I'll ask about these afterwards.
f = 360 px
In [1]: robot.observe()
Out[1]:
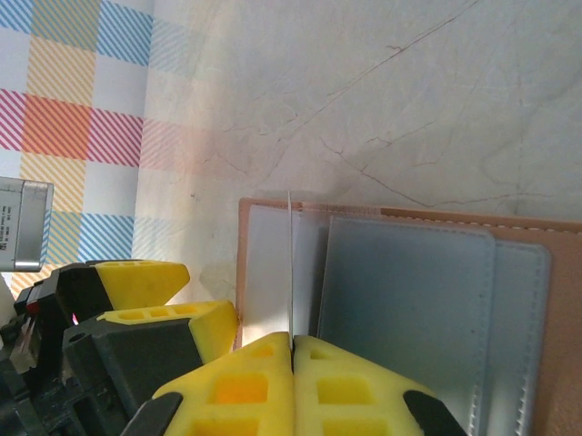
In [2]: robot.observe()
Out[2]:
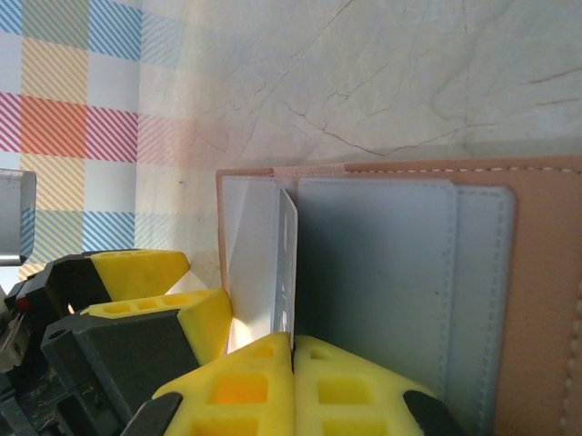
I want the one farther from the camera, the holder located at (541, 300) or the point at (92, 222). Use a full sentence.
Of the holder located at (541, 300) and the point at (92, 222), the one farther from the camera is the point at (92, 222).

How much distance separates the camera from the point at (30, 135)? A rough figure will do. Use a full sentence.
Seen from the camera, the point at (30, 135) lies at a depth of 54 cm.

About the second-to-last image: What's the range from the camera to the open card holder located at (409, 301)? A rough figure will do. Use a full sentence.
From the lens, the open card holder located at (409, 301) is about 10 cm away.

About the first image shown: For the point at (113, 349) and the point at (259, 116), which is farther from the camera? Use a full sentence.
Of the point at (113, 349) and the point at (259, 116), the one with the larger depth is the point at (259, 116).

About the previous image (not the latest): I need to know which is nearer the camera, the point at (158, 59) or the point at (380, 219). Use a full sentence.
Weighing the point at (158, 59) against the point at (380, 219) for camera distance, the nearer is the point at (380, 219).

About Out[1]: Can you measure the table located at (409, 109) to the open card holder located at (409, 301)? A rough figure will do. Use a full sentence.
The distance from the table located at (409, 109) to the open card holder located at (409, 301) is 6 cm.

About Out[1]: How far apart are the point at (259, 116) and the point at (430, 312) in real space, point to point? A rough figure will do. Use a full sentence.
The actual distance between the point at (259, 116) and the point at (430, 312) is close to 14 cm.

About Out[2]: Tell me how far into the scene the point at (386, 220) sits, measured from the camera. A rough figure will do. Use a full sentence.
The point at (386, 220) appears at a camera distance of 9 cm.

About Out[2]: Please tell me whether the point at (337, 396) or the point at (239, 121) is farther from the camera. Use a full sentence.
From the camera's viewpoint, the farther of the point at (337, 396) and the point at (239, 121) is the point at (239, 121).

